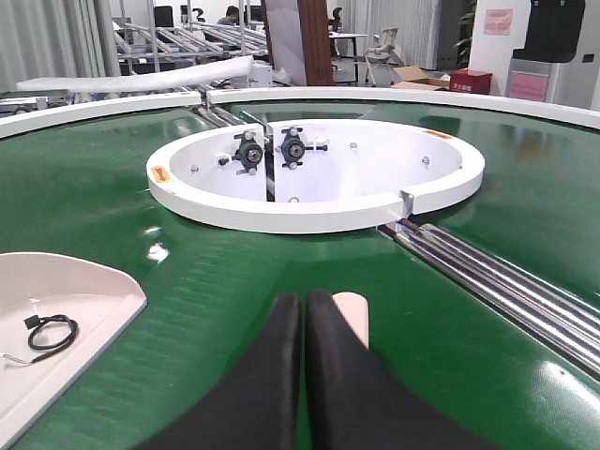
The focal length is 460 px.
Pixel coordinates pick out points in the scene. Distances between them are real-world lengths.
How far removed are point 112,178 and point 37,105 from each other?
102.0cm

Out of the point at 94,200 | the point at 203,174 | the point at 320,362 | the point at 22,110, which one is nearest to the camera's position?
the point at 320,362

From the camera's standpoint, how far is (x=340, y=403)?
0.07 meters

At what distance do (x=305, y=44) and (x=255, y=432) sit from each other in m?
2.08

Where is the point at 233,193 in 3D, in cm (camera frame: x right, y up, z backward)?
(-15.8, 3.6, -109.6)

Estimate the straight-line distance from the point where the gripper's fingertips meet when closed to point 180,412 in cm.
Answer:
30.4

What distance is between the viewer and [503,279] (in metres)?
0.56

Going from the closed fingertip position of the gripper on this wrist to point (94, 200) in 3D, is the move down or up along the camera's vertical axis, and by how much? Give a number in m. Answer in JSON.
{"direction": "up", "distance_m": 0.044}

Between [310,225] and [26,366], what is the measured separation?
1.203 feet

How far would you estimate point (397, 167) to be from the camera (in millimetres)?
1102

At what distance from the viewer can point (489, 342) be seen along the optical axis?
44.8 centimetres

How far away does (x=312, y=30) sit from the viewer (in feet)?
6.52

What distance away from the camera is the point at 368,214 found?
66.4cm

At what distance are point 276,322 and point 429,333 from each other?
1.313 ft

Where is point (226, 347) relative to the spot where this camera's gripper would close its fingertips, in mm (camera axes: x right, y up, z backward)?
(-72, -103, -326)

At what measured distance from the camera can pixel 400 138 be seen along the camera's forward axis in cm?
109.8

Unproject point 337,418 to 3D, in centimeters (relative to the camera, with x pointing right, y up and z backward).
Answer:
(0.5, -3.0, -6.6)

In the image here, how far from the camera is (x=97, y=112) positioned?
4.496ft

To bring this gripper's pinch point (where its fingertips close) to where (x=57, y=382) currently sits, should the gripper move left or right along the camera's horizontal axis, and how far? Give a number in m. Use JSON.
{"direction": "left", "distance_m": 0.210}

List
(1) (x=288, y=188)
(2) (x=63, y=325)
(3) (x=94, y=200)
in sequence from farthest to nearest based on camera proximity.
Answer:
(1) (x=288, y=188) → (3) (x=94, y=200) → (2) (x=63, y=325)

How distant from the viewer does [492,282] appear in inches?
21.59

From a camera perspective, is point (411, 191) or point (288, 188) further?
point (288, 188)

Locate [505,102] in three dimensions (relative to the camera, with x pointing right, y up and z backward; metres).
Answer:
(0.634, 0.328, -1.448)

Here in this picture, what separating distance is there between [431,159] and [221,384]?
1.00m

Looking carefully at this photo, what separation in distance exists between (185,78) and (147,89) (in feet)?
0.51

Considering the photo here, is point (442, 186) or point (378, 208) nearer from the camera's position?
point (378, 208)

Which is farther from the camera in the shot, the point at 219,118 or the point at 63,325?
the point at 219,118
